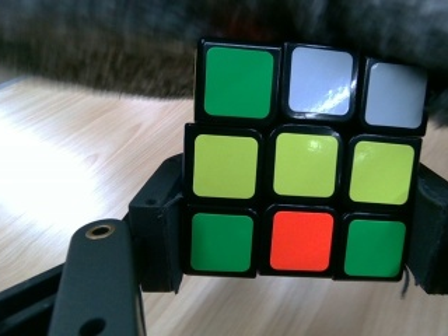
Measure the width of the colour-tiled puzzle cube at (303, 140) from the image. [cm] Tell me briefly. Best guess: 6.2cm.
